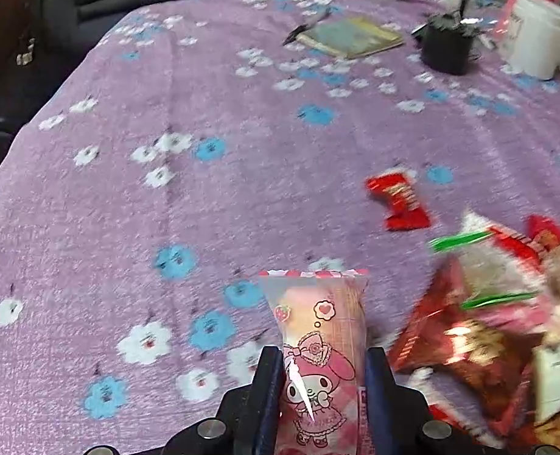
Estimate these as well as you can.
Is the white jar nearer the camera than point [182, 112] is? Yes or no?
No
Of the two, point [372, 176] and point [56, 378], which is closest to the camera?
Point [56, 378]
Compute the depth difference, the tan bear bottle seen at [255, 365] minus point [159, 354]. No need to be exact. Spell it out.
No tan bear bottle visible
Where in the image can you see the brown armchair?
Brown armchair not found
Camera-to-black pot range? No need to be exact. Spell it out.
Thirty-four centimetres
